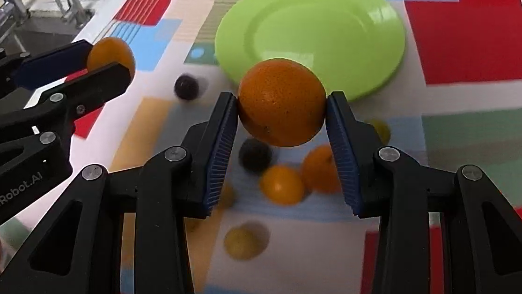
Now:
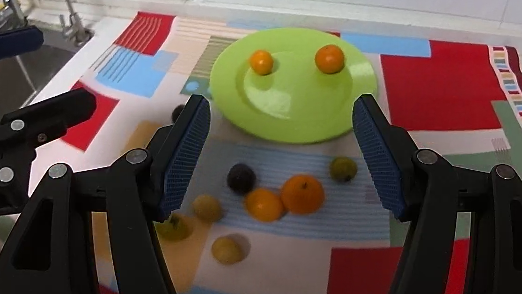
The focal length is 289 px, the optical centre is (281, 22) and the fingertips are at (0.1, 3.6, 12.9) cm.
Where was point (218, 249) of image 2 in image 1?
[232, 241]
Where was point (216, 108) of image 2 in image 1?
[224, 74]
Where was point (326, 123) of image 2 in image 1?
[353, 80]
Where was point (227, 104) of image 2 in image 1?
[235, 69]
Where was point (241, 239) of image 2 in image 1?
[258, 228]
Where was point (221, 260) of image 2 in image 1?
[236, 254]
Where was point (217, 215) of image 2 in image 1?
[229, 200]
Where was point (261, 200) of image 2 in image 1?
[279, 180]
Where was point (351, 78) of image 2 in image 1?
[375, 28]
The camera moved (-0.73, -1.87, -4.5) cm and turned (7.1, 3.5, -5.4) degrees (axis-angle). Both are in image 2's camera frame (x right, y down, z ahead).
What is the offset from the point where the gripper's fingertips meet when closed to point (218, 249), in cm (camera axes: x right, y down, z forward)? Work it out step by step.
Same point in image 1: (232, 241)
Lens distortion: too large to triangulate
Depth ≈ 17.7 cm
Right of the camera ≈ -5.1 cm
Down from the camera ≈ 18.5 cm
Offset = (right, down, depth) - fingertips = (-5.1, 18.5, 17.7) - (0.1, 3.6, 12.9) = (-5.2, 14.9, 4.8) cm
If I closed now, would that point be between the fingertips? no
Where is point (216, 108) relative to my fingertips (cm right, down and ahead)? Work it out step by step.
Same point in image 1: (224, 74)
Lens distortion: too large to triangulate
Depth ≈ 34.1 cm
Right of the camera ≈ -8.1 cm
Down from the camera ≈ 10.7 cm
Offset = (right, down, depth) - fingertips = (-8.1, 10.7, 34.1) - (0.1, 3.6, 12.9) = (-8.2, 7.1, 21.2) cm
If I closed now, would that point be between the fingertips? no
